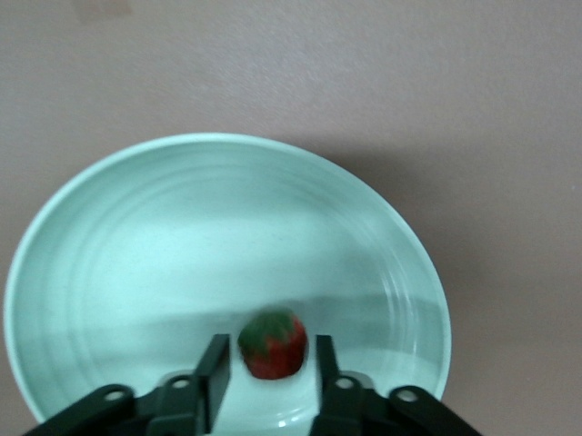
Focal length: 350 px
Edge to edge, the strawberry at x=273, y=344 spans 3.1 centimeters.
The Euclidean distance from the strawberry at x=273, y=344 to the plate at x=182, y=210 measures 7.3 centimeters.
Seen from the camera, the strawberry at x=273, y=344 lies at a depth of 15.6 centimeters.
